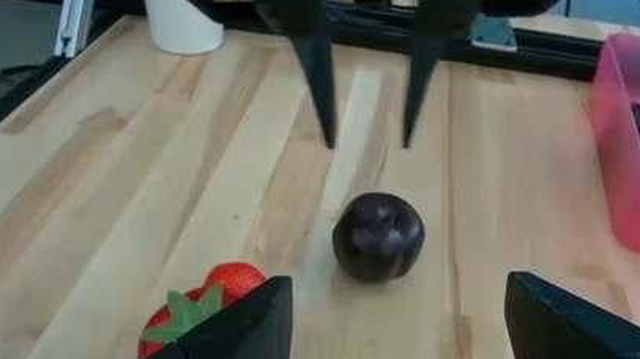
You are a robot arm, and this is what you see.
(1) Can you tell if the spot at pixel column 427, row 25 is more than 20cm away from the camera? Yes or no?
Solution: Yes.
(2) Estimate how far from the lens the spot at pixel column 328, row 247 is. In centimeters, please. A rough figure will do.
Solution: 35cm.
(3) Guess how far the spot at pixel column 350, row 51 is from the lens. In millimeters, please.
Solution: 585mm.
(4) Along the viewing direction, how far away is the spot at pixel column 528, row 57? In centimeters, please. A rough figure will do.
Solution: 56cm.
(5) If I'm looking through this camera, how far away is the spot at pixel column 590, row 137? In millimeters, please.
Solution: 475mm.
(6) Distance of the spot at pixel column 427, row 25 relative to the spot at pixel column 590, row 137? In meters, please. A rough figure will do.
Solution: 0.31m.
